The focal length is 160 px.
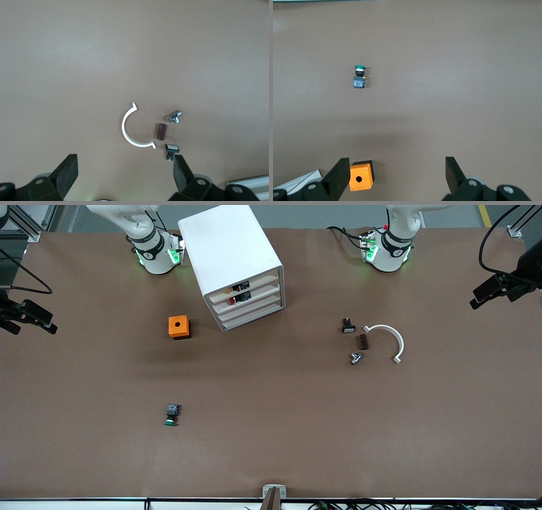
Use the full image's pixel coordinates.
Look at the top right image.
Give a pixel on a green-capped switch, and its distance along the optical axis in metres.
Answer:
[360,76], 0.581 metres

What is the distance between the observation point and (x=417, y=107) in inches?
23.85

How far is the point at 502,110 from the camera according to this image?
596mm

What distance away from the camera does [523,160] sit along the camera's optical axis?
60.0 cm

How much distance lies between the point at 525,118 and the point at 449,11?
0.480m

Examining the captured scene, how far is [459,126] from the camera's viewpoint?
1.981 ft

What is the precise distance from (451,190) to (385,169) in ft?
1.780

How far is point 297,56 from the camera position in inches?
24.10

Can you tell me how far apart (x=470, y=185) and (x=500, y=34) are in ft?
2.091

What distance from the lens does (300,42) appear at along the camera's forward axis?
24.00 inches

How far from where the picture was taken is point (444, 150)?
0.609 meters

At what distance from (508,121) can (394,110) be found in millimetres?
424

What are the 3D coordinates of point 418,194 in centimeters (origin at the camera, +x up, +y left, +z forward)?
(-36.0, -3.9, 62.0)

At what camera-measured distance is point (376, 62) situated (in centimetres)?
60.3

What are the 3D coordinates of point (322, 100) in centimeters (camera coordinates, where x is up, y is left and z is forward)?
(0.3, 32.6, 61.6)
